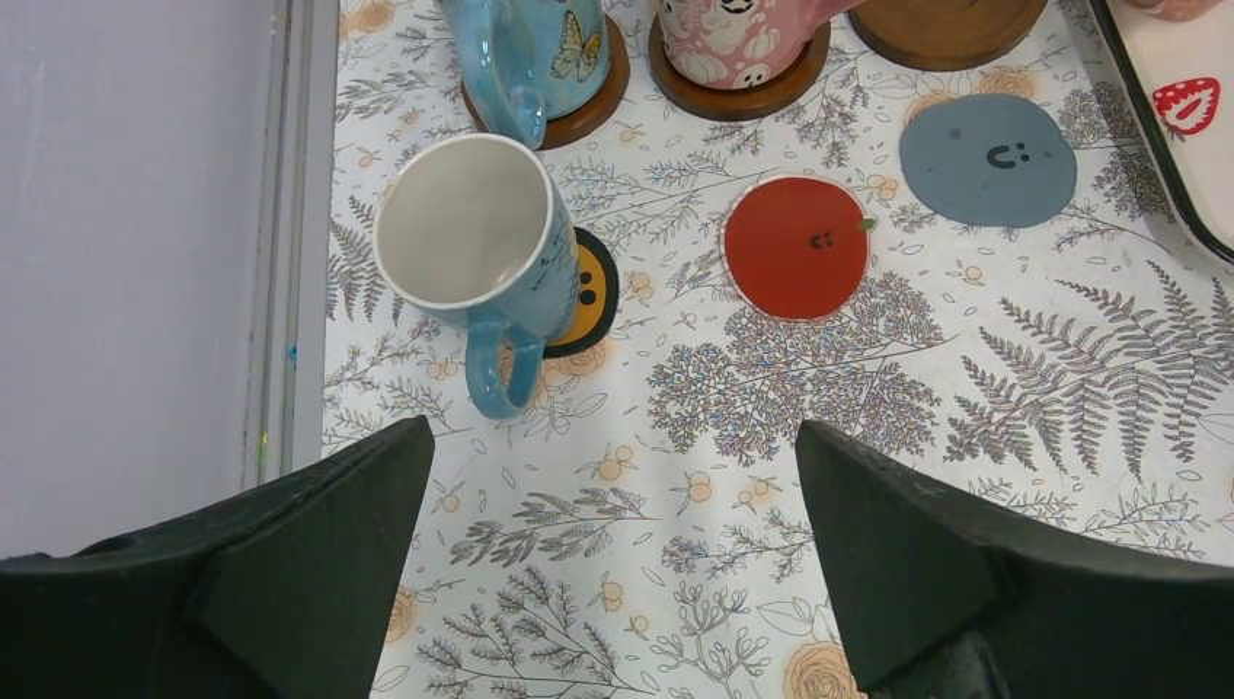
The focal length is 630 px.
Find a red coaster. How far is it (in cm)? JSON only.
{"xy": [799, 226], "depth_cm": 34.7}
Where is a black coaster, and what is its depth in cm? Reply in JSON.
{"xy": [597, 268], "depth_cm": 36.1}
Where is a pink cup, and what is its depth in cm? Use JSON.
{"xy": [734, 40], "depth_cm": 32.6}
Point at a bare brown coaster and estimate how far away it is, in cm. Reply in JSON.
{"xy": [932, 35], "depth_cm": 35.8}
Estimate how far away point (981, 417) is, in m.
0.303
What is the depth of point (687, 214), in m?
0.362
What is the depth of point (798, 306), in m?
0.335
